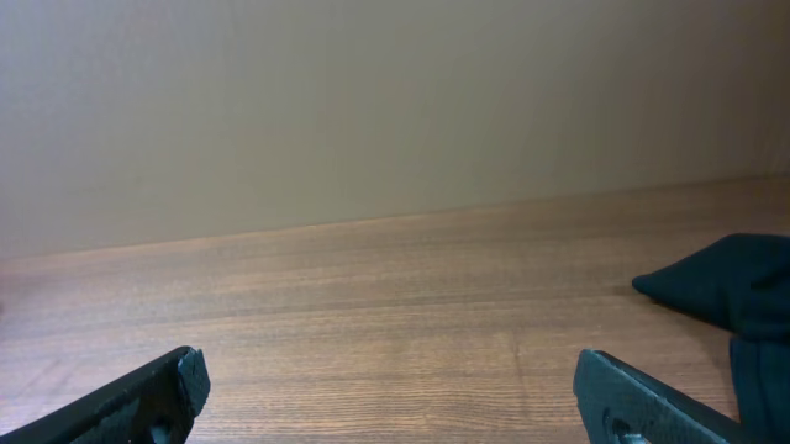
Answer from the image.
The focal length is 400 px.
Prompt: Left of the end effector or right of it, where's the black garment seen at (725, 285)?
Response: Right.

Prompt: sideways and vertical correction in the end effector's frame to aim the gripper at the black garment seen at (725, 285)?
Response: Right by 28.4 cm, then down by 12.0 cm.

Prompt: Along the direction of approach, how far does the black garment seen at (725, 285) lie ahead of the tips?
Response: 21.5 cm.

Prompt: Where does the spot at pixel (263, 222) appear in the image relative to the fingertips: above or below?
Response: Above.

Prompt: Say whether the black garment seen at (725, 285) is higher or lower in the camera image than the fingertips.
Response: Higher.

